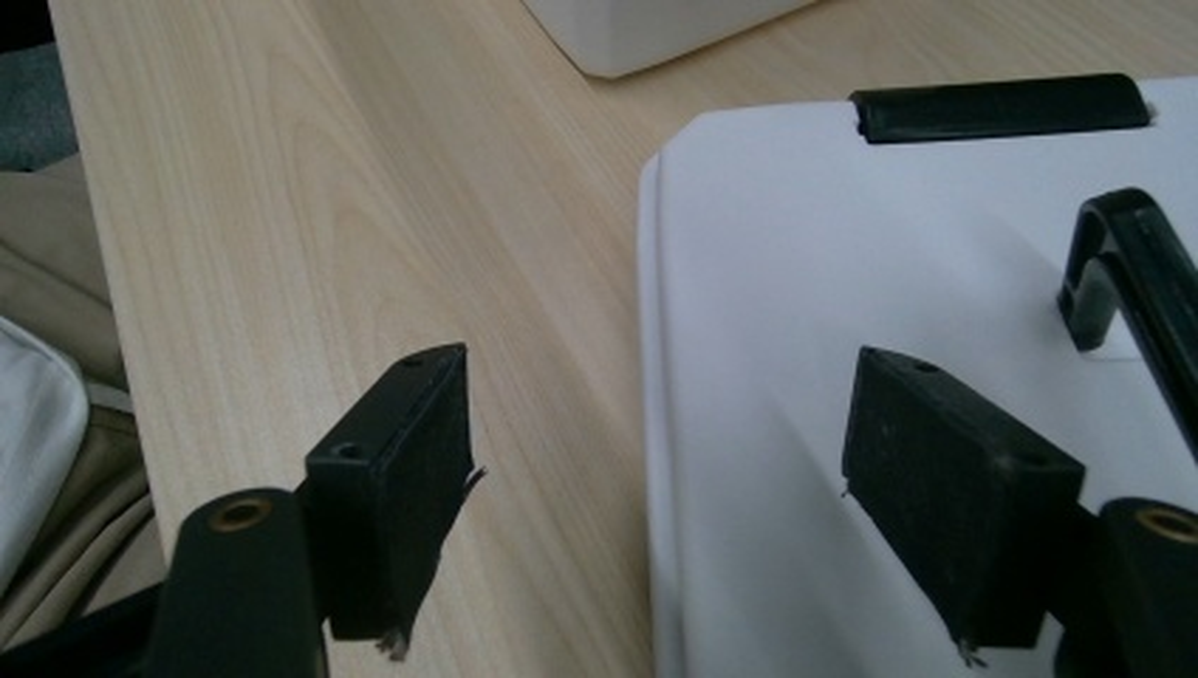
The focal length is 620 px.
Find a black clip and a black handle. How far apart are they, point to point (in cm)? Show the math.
Black clip: at (995, 108), depth: about 15.1 cm
Black handle: at (1128, 266), depth: about 9.0 cm
Gap across the image: about 5.0 cm
Depth gap = 15.1 - 9.0 = 6.1 cm
Total distance = sqrt(gap across the image^2 + depth gap^2) = sqrt(5.0^2 + 6.1^2) = 7.9 cm
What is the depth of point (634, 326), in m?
0.16
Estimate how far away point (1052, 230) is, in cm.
13.6
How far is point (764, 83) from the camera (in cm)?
20.1
